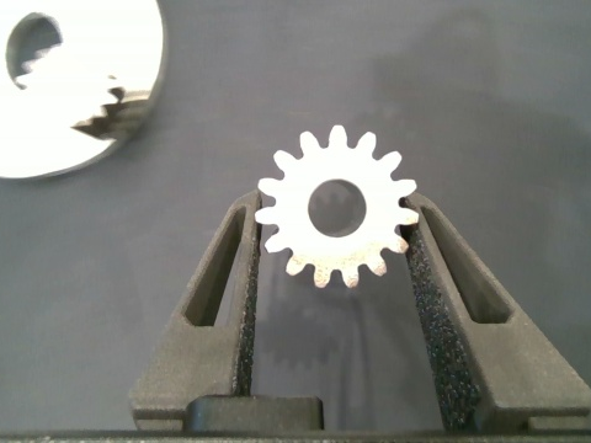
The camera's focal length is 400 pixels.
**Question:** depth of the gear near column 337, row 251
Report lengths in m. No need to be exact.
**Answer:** Roughly 0.10 metres

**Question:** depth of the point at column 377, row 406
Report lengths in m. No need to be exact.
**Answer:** Roughly 0.19 metres

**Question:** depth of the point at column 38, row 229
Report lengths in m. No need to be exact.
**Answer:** Roughly 0.22 metres

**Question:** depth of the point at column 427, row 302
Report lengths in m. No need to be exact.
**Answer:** Roughly 0.10 metres

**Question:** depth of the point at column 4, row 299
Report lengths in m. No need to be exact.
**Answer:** Roughly 0.22 metres

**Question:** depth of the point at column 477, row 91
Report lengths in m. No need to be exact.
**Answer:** Roughly 0.19 metres

